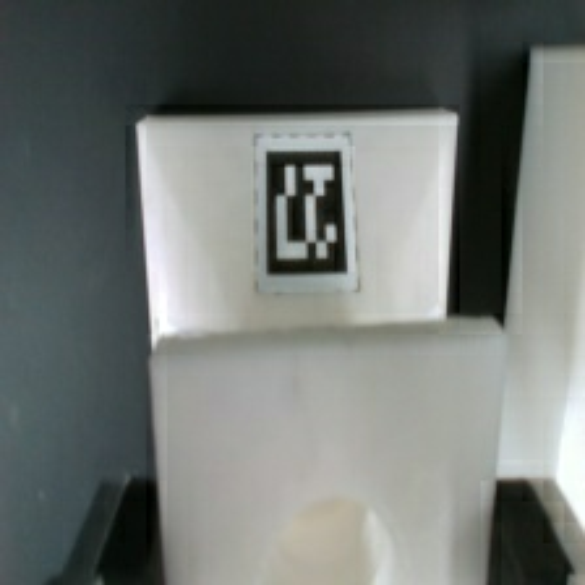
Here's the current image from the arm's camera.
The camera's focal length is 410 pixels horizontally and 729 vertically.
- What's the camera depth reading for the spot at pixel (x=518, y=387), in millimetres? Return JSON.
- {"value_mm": 127}
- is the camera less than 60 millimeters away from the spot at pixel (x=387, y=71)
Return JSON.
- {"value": false}
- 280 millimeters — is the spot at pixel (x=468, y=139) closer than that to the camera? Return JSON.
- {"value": true}
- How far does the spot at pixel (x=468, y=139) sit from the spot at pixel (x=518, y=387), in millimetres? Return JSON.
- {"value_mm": 45}
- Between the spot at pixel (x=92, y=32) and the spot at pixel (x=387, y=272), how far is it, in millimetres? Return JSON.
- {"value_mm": 89}
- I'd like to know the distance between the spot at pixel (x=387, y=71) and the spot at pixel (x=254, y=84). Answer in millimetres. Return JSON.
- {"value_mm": 39}
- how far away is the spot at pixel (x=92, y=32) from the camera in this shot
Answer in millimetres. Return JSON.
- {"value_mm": 112}
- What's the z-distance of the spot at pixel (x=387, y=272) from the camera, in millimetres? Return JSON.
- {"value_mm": 118}
